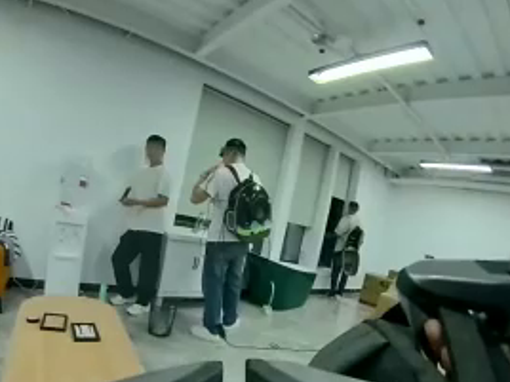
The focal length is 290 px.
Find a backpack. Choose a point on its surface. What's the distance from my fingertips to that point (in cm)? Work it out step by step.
Where the fingertips would meet: pixel (254, 358), depth: about 11.0 cm
Backpack: pixel (248, 210), depth: about 184.8 cm
Ahead = object depth - fingertip depth = 184.8 - 11.0 = 173.8 cm
Right of the fingertips: about 8.2 cm
Down from the fingertips: about -16.3 cm
Straight-line distance = sqrt(ahead^2 + right^2 + down^2) = sqrt(173.8^2 + 8.2^2 + (-16.3)^2) = 174.8 cm
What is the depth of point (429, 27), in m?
1.705
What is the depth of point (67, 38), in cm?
214.7
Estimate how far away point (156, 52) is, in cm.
264.8
